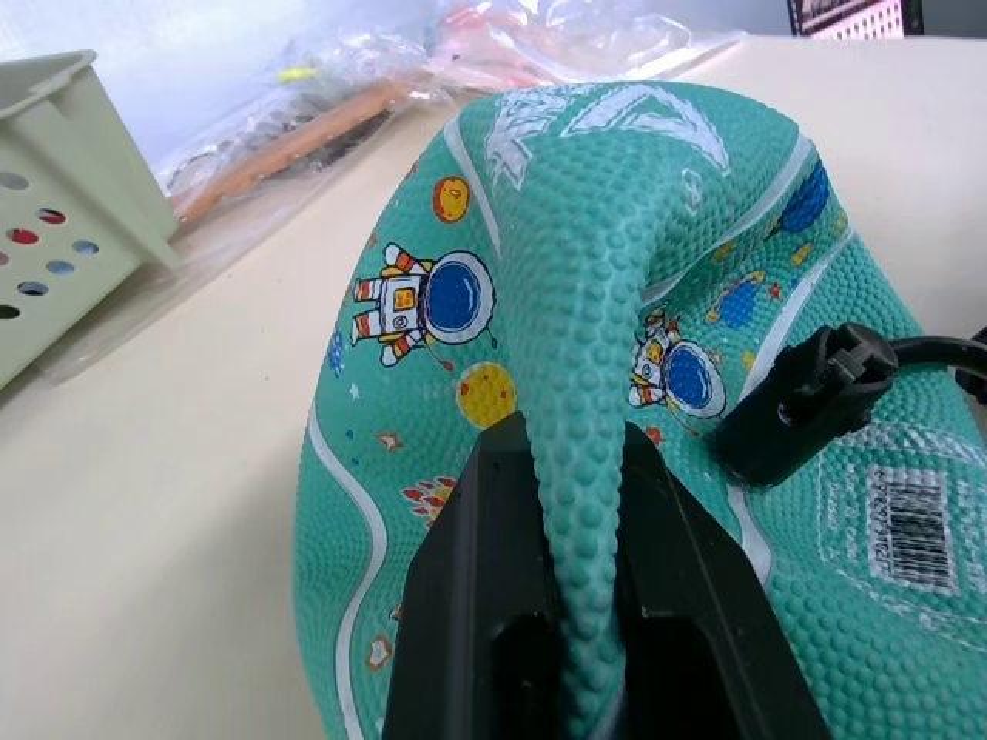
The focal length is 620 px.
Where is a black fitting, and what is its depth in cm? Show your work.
Location: (801, 401)
Edges: (719, 458), (887, 344)
Apparent size = sqrt((887 - 719)^2 + (458 - 344)^2) = 203 px
Physical size ≈ 3.8 cm
Distance from the camera = focal length * physical size / apparent size = 620 * 3.8 / 203 = 11.6 cm
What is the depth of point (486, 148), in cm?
9.4
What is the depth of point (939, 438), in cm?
12.8
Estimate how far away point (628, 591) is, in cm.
5.8
